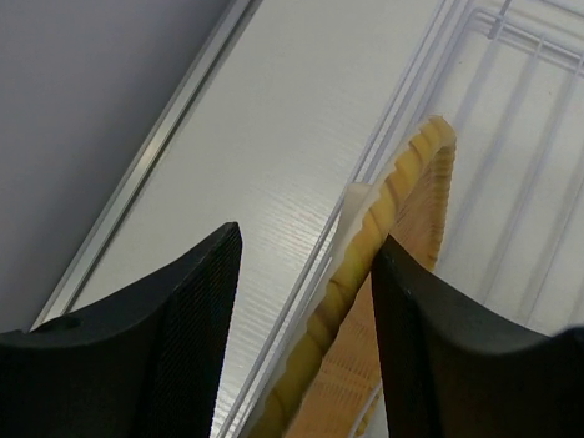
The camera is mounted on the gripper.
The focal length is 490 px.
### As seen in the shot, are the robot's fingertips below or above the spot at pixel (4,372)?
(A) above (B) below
A

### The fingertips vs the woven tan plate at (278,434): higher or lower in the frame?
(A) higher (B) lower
A

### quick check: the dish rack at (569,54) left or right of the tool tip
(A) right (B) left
A

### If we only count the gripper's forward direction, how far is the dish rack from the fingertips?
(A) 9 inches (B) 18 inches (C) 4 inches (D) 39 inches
A

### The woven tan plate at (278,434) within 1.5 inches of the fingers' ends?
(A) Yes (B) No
B

